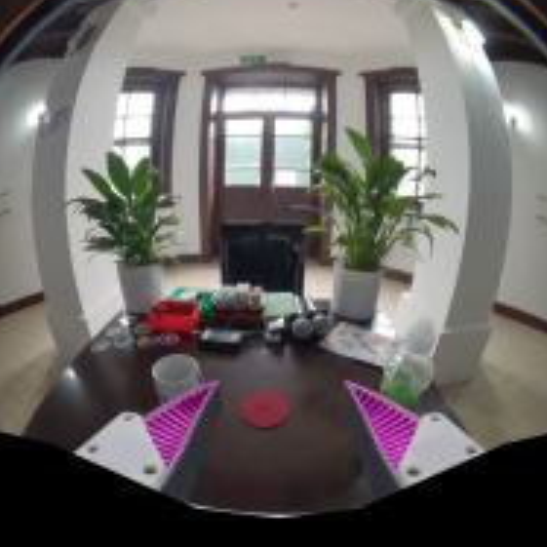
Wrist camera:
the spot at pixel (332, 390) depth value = 46.8 cm.
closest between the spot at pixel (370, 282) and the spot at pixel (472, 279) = The spot at pixel (370, 282).
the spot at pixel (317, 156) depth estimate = 343.5 cm.
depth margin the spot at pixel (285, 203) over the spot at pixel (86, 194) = 263.2 cm.
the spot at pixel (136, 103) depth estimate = 263.0 cm.
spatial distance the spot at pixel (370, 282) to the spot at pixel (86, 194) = 151.0 cm.
